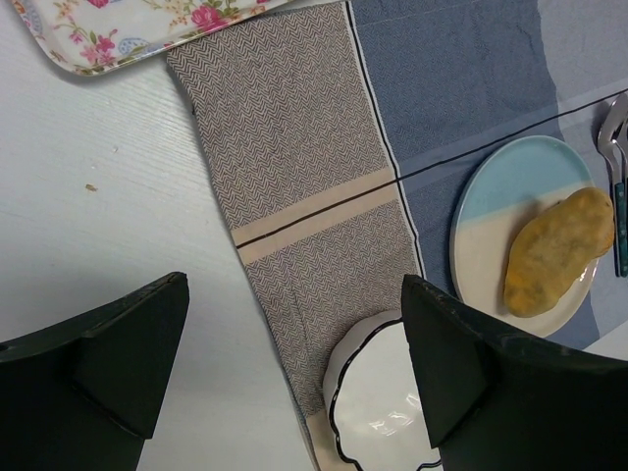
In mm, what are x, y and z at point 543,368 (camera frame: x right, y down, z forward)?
(38, 21, 61)

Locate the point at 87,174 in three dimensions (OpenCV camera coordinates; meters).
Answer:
(-0.144, -0.043, 0.251)

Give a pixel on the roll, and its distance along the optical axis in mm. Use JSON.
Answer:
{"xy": [557, 251], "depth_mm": 342}

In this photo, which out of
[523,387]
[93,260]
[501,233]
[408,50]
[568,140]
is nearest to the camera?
[523,387]

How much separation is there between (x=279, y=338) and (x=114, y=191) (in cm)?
16.1

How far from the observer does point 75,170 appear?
24.9 centimetres

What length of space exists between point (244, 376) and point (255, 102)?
210mm

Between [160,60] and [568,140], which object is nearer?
[160,60]

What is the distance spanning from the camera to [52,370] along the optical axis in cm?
7.0

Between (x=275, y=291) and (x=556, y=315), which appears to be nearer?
(x=275, y=291)

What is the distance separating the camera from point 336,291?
1.048 feet

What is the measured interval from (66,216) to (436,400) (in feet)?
0.809

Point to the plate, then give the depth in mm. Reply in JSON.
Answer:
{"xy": [491, 206], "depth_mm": 370}

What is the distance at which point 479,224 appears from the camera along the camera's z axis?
36.7cm

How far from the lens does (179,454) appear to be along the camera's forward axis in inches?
11.44

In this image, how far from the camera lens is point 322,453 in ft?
1.078

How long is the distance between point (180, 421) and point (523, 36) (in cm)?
46.4

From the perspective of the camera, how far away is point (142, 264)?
0.269 m

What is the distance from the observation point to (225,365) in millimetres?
296
